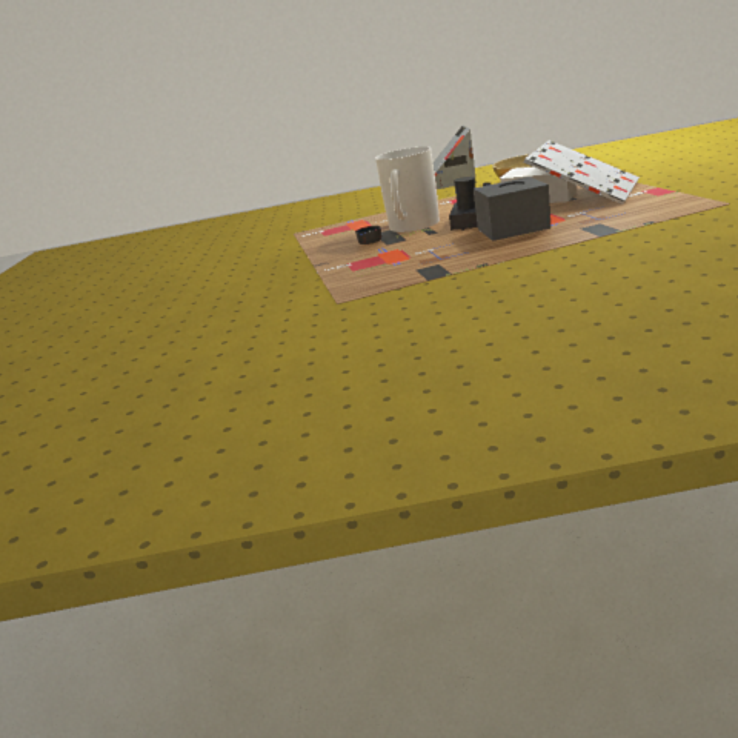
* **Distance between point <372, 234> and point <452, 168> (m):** 0.35
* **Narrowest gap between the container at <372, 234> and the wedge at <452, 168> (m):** 0.29
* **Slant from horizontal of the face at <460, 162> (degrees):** 90
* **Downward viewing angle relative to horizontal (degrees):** 25
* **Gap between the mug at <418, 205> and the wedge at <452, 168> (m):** 0.20
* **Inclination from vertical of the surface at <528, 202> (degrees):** 0
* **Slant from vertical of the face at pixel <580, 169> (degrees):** 63
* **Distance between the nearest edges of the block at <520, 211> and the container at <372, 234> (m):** 0.14
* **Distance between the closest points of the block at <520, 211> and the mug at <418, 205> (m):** 0.09
